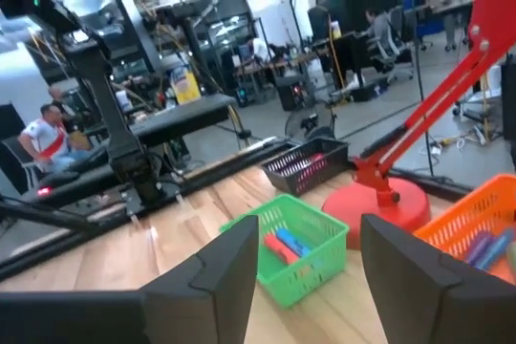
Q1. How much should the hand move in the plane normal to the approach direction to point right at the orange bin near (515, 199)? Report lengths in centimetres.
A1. Aligning the claw with the orange bin near (515, 199) in the end effector's frame takes 24.5 cm to the right and 8.8 cm down.

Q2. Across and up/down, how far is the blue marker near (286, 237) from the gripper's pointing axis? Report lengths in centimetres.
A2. To center the blue marker near (286, 237) on the tool axis, the gripper moves 0.5 cm to the left and 17.7 cm down.

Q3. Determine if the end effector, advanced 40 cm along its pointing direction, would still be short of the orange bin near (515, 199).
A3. No.

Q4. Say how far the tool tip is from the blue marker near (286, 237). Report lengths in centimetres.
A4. Something like 32.8 cm.

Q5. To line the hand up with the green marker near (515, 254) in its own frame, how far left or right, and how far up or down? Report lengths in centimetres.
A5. It's 21.9 cm to the right and 12.4 cm down in the gripper's frame.

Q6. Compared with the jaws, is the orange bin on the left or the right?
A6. Hmm, right.

